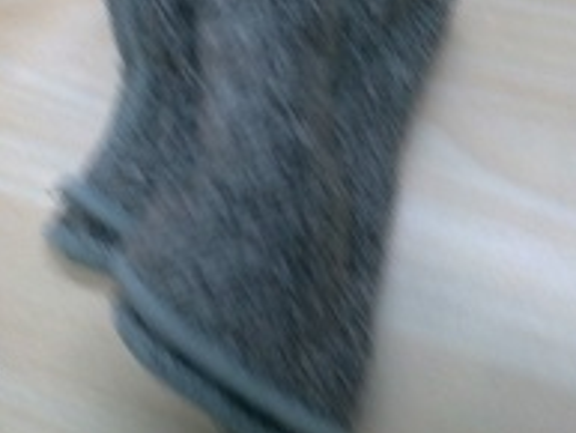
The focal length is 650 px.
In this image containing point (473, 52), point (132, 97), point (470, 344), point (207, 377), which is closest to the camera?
point (207, 377)

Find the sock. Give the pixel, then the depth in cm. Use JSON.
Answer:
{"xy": [270, 153], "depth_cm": 14.8}

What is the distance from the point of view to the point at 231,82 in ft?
0.509

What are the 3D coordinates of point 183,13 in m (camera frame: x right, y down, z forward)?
(-0.029, -0.057, 0.179)

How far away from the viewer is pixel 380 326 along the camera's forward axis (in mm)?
166

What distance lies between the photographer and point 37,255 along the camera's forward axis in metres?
0.178

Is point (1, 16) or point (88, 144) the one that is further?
point (1, 16)

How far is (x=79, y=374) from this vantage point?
162 millimetres

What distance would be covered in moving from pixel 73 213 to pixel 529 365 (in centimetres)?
12.6

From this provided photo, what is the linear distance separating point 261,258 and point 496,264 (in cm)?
6.8

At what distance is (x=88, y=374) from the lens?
16.2 centimetres

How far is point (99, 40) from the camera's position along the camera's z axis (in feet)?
0.705

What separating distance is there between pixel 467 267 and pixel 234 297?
0.068 meters

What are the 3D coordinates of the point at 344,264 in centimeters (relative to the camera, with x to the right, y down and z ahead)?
(1.4, 1.2, 16.1)

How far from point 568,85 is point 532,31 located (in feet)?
0.075

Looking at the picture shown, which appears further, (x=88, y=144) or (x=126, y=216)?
(x=88, y=144)

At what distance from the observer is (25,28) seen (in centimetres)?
21.9

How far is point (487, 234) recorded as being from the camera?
177 mm
